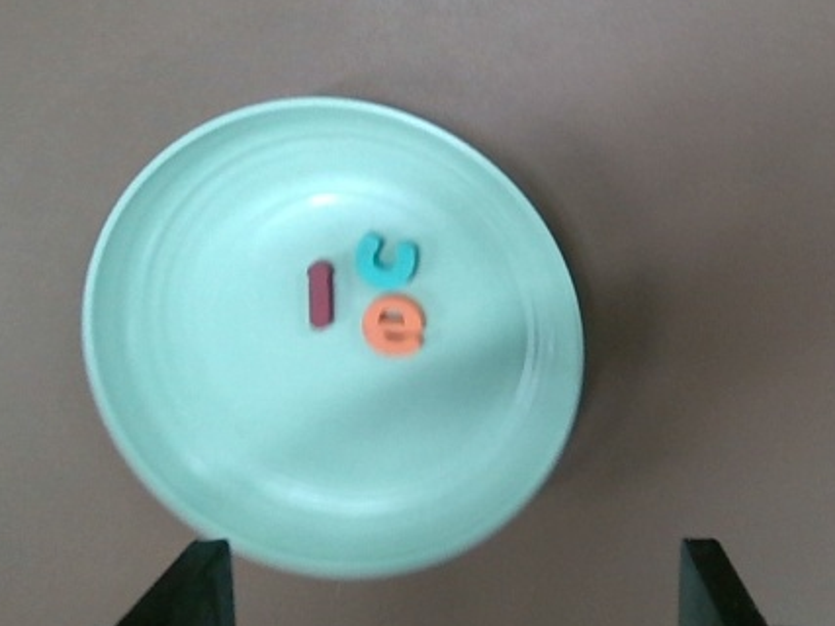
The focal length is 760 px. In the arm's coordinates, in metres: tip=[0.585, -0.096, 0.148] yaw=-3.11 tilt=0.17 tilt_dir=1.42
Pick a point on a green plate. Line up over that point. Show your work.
Green plate: at (190, 437)
Spot straight below the gripper: (492, 327)
Gap right in the image ≈ -0.128 m
Gap up in the image ≈ -0.045 m
Image right, in the arm's axes = (cos(yaw), sin(yaw)) = (cos(-3.11), sin(-3.11)) = (-1.000, -0.032)
Image up, in the arm's axes = (-sin(yaw), cos(yaw)) = (0.032, -1.000)
Move = gap right * image right + gap up * image up = -0.128 * (-1.000, -0.032) + (-0.045) * (0.032, -1.000) = (0.127, 0.049) m
New position = tip + move = (0.585, -0.096) + (0.127, 0.049) = (0.712, -0.047) m
Distance to move = sqrt(0.127^2 + 0.049^2) = 0.136 m
Lined up before the move (within 0.02 m)? 0.136 >= 0.02, so no
